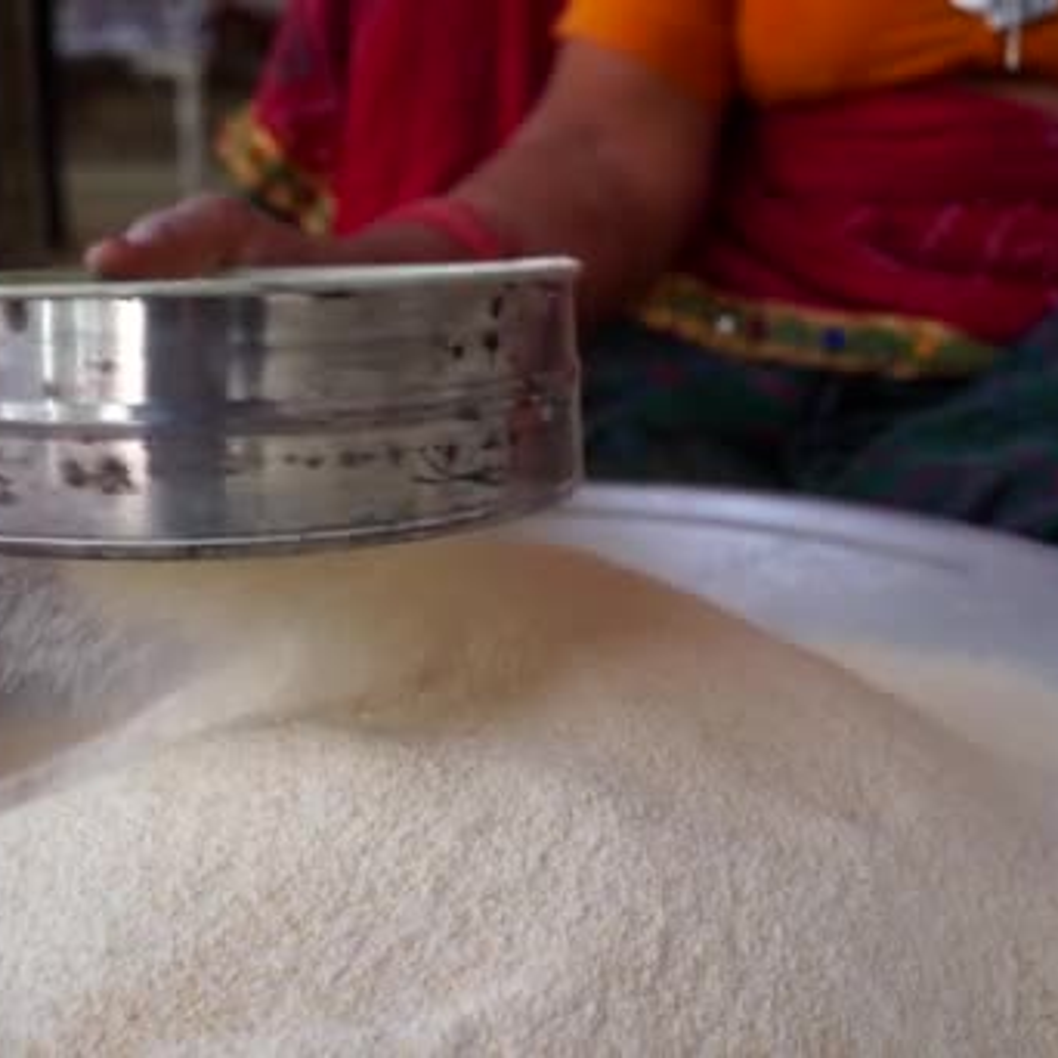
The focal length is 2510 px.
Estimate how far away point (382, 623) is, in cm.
75.8
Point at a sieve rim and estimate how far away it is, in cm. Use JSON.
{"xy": [221, 283], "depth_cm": 68.2}
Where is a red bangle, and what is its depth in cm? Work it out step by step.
Position in the image: (456, 227)
Endpoints: (403, 205), (515, 255)
Size in the image = √((515 - 403)² + (255 - 205)²) = 123 px
True size ≈ 4.8 cm
Depth = focal length · true size / size in the image = 2510 · 4.8 / 123 = 98.0 cm
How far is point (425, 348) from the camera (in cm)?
68.8
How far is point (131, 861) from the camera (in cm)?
68.3
